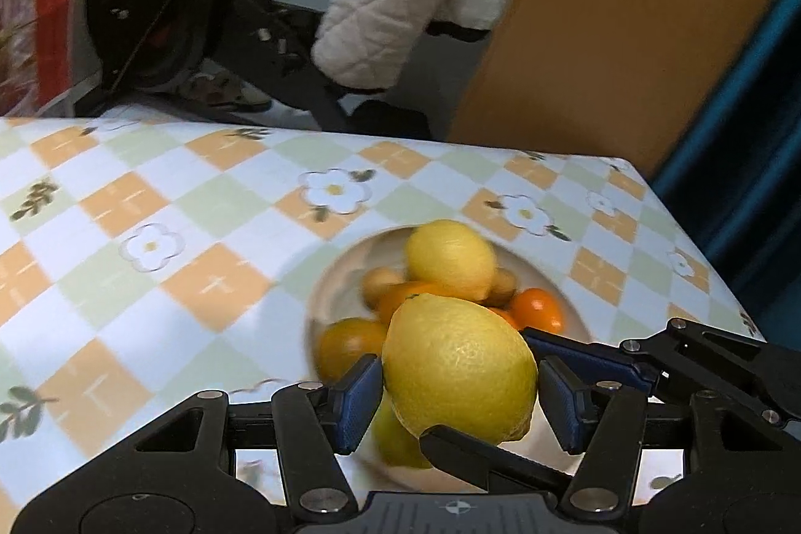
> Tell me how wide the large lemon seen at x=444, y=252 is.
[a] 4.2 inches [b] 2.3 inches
[b] 2.3 inches
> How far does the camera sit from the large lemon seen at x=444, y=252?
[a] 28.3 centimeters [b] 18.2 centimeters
[a] 28.3 centimeters
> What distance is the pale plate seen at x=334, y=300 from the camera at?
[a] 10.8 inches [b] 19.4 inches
[a] 10.8 inches
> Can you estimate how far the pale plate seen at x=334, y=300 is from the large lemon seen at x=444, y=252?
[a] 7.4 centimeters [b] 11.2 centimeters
[a] 7.4 centimeters
